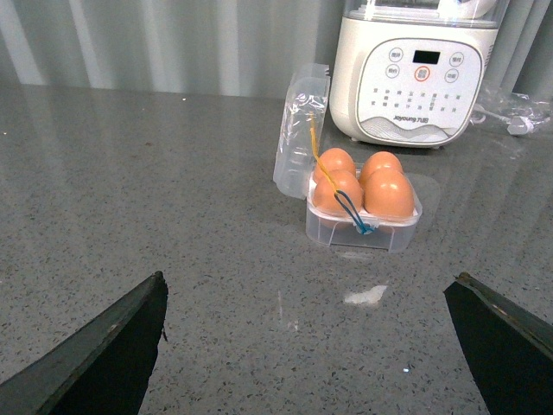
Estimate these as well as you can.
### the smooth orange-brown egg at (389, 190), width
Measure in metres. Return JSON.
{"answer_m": 0.040}

